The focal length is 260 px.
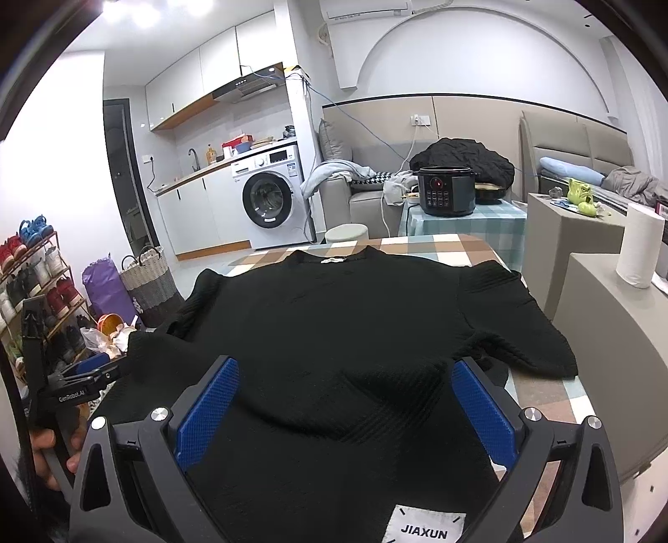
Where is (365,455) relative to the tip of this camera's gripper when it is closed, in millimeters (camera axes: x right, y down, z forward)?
(17, 106, 53)

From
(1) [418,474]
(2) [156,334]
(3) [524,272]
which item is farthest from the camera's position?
(3) [524,272]

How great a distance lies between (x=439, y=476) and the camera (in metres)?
0.15

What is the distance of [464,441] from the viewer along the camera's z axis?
16.9 cm

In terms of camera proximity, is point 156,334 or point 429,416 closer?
point 429,416

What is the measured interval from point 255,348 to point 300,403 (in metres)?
0.12

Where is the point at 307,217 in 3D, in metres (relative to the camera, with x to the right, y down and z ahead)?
(-0.342, -0.638, 2.291)

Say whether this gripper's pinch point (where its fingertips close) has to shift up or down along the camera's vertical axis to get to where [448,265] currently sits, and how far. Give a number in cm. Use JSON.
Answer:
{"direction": "up", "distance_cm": 7.7}

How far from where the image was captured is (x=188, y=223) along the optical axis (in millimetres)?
2762

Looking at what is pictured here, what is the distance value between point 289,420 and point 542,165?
2.91 metres

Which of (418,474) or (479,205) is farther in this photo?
(479,205)

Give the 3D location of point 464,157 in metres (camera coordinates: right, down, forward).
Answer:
(0.927, -0.995, 1.623)

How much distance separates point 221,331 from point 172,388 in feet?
0.42

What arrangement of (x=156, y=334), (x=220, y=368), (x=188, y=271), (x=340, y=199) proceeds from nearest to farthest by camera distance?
1. (x=220, y=368)
2. (x=156, y=334)
3. (x=340, y=199)
4. (x=188, y=271)

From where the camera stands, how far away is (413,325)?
0.33 m

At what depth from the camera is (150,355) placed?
306 millimetres

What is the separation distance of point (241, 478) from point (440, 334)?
273mm

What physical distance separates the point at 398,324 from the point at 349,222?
1.73 m

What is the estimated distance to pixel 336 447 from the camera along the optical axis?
19.3cm

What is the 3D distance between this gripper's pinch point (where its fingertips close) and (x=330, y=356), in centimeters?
17.3

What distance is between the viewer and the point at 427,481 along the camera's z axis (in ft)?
0.49

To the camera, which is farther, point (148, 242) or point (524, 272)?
point (148, 242)

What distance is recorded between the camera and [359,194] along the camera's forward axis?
1981mm

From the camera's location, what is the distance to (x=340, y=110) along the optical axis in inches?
92.27

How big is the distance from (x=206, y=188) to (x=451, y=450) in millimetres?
3129

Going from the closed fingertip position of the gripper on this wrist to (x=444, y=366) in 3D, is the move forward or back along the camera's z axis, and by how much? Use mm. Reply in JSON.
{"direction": "forward", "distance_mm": 69}

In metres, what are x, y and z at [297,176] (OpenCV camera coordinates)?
(-0.427, -1.015, 2.163)
